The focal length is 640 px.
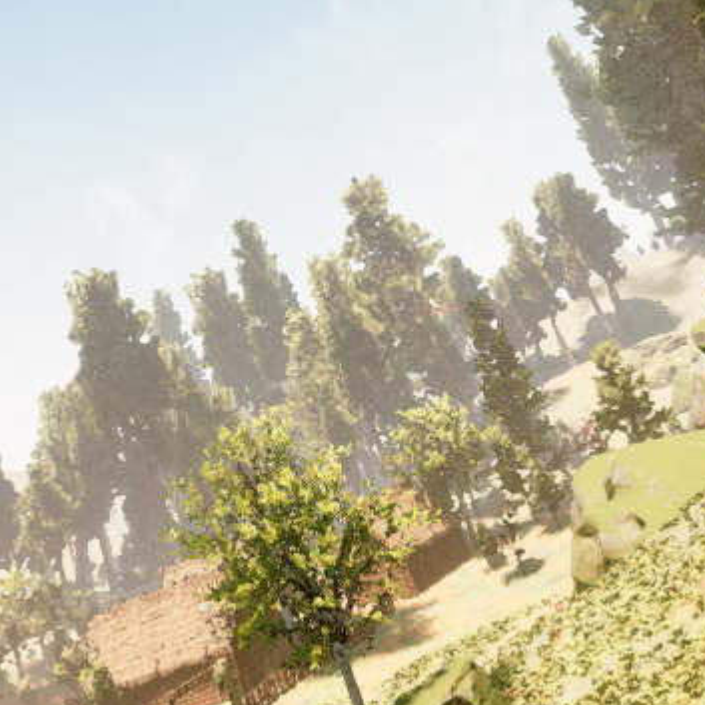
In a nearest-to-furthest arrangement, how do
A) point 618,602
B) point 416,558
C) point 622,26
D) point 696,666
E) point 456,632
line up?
point 696,666 < point 618,602 < point 456,632 < point 416,558 < point 622,26

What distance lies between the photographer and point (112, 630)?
53.6 m

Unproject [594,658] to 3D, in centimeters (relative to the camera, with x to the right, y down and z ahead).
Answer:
(735, 897, 2034)

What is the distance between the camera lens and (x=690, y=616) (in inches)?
724

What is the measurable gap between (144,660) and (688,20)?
243ft

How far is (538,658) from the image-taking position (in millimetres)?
23160

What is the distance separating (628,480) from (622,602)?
996 cm

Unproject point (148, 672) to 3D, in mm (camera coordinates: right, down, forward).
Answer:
(-14125, 21881, 49298)

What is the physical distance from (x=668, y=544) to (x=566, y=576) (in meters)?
16.4

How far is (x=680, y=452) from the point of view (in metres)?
31.0

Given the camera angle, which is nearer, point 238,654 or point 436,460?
point 238,654

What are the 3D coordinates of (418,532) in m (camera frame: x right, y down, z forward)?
(5.88, 14.88, 57.39)

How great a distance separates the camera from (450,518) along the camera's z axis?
198 feet

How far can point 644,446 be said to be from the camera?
108 ft

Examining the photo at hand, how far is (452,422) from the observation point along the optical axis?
60.8 meters

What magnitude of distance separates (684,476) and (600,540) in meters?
4.74

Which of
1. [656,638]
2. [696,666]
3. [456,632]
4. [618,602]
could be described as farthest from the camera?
[456,632]

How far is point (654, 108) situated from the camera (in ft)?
241

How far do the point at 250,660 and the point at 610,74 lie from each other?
65097mm

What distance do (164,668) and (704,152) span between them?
6966cm

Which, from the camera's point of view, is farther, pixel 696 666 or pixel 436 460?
pixel 436 460

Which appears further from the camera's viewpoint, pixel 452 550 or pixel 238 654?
pixel 452 550

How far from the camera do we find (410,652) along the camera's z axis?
39319 millimetres
